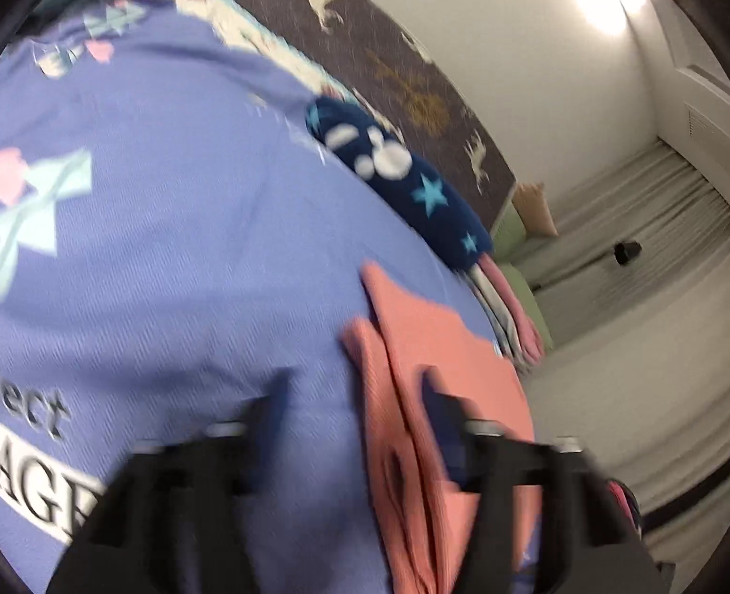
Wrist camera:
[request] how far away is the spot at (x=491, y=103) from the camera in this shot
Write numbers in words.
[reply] One hundred nine centimetres.
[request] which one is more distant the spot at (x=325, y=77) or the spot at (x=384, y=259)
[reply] The spot at (x=325, y=77).
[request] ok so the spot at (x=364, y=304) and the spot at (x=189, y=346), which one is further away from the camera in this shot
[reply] The spot at (x=364, y=304).
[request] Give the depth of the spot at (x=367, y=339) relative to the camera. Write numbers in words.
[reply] Fourteen centimetres.
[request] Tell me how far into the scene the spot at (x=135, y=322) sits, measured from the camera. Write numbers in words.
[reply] Nine centimetres.
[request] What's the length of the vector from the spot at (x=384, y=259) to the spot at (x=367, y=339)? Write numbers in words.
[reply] Twelve centimetres.
